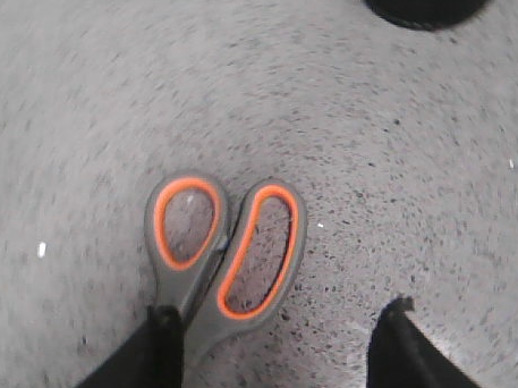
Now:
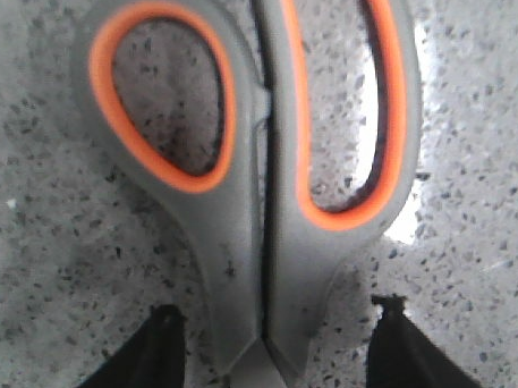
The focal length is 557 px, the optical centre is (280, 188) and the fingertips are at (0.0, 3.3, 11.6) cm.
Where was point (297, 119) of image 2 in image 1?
[235, 256]
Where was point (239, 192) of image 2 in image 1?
[193, 277]
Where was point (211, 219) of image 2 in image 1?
[173, 284]
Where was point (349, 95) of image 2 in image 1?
[267, 261]
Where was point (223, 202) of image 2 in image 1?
[183, 278]
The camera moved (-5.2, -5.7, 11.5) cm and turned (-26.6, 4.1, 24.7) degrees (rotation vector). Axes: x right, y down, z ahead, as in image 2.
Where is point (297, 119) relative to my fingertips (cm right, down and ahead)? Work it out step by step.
Match in image 1: (235, 256)
Lens distortion: small
Without the rotation = (235, 256) rotated by (26.6, -4.1, -24.7) degrees = (169, 20)
Shift in x = 169 - 297 = -128 px
Pixels from centre = 169 - 280 = -111 px
Depth = (focal length × move right - pixels from centre × move ahead) / shift = (557 × (-5.2) - (-111) × 11.5) / (-128) = (-2896.4 - (-1276.5)) / (-128) = -1619.9 / (-128) = 12.7 cm
Right of the camera = (x - centre x) × depth / focal length = (297 - 280) × 12.7 / 557 = 0.4 cm
Down from the camera = (y - centre y) × depth / focal length = (119 - 188) × 12.7 / 557 = -1.6 cm
From the fingertips = (right, down, depth) - fingertips = (0.4, -1.6, 12.7) - (0.0, 3.3, 11.6) = (0.4, -4.9, 1.1) cm
Between the fingers? no
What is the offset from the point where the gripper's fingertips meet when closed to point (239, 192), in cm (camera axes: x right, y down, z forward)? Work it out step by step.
Match in image 1: (193, 277)
Lens distortion: small
Without the rotation = (193, 277) rotated by (26.6, -4.1, -24.7) degrees = (140, 59)
Shift in y = 59 - 192 = -133 px
Pixels from centre = 59 - 188 = -129 px
Depth = (focal length × move down - pixels from centre × move ahead) / shift = (557 × (-5.7) - (-129) × 11.5) / (-133) = (-3174.9 - (-1483.5)) / (-133) = -1691.4 / (-133) = 12.7 cm
Right of the camera = (x - centre x) × depth / focal length = (239 - 280) × 12.7 / 557 = -0.9 cm
Down from the camera = (y - centre y) × depth / focal length = (192 - 188) × 12.7 / 557 = 0.1 cm
From the fingertips = (right, down, depth) - fingertips = (-0.9, 0.1, 12.7) - (0.0, 3.3, 11.6) = (-0.9, -3.2, 1.1) cm
Between the fingers? no
